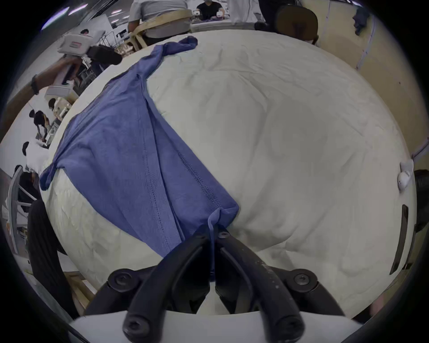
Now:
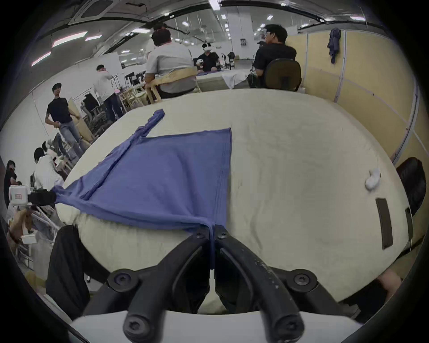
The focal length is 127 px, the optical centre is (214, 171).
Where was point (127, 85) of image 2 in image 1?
[117, 42]
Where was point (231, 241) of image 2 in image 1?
on the gripper
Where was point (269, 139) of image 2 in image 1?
[281, 70]
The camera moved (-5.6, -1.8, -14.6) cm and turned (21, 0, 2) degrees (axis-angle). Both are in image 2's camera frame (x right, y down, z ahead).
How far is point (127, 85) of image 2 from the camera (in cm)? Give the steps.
In image 1: (117, 42)
Lens distortion: too large to triangulate
Depth ≈ 339.1 cm
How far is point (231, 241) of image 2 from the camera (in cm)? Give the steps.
In image 1: it moves with the camera, so can't triangulate
Depth ≈ 7.7 cm
